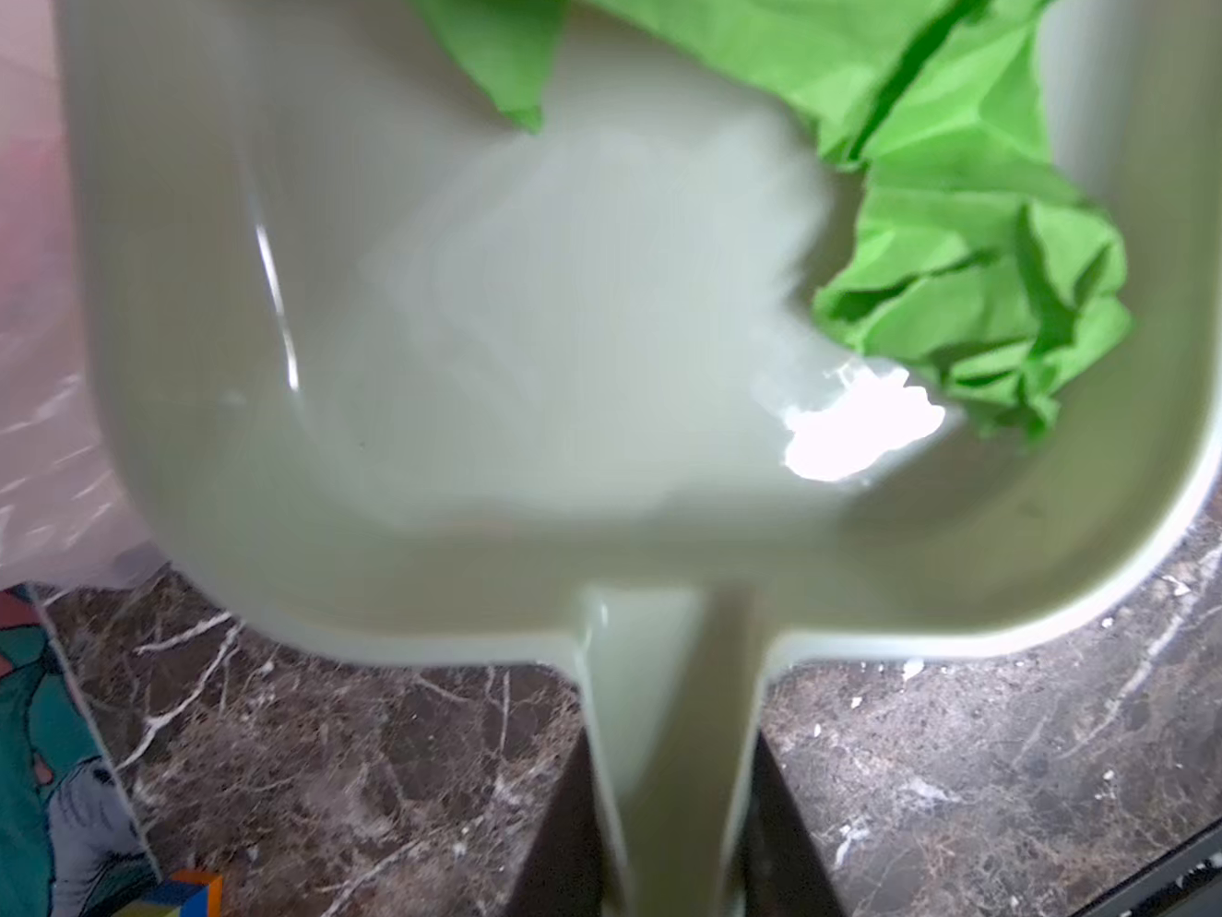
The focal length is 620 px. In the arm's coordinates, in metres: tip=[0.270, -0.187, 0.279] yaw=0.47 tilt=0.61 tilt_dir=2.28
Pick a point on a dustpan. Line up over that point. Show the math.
Dustpan: at (464, 366)
Spot straight below the gripper: (741, 561)
Gap right in the image ≈ -0.028 m
Gap up in the image ≈ 0.056 m
Image right, in the arm's axes = (cos(yaw), sin(yaw)) = (cos(0.47), sin(0.47)) = (0.892, 0.453)
Image up, in the arm's axes = (-sin(yaw), cos(yaw)) = (-0.453, 0.892)
Move = gap right · image right + gap up · image up = -0.028 · (0.892, 0.453) + 0.056 · (-0.453, 0.892) = (-0.050, 0.037) m
New position = tip + move = (0.270, -0.187) + (-0.050, 0.037) = (0.220, -0.150) m
Length of the move = √((-0.050)² + 0.037²) = 0.062 m
Lined up already (within 0.02 m)? 0.062 ≥ 0.02, so no
